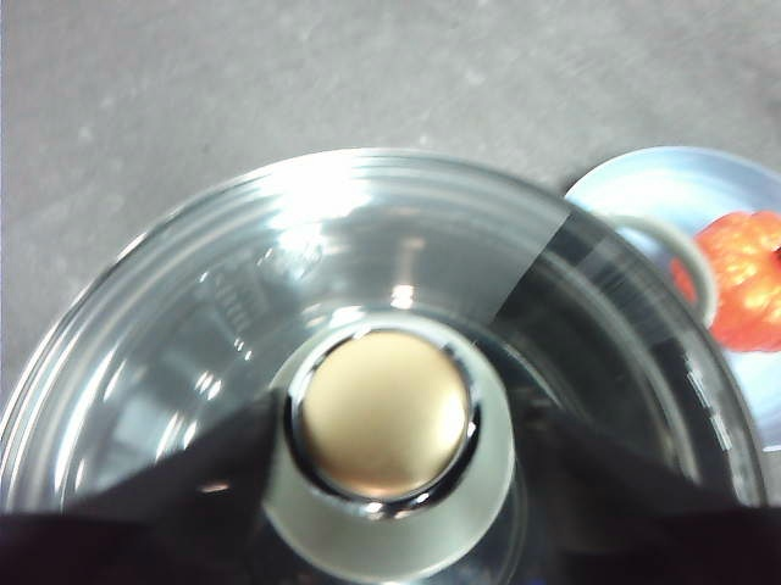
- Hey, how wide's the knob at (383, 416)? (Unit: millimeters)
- 38 mm
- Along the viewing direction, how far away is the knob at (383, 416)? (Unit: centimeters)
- 12.4 cm
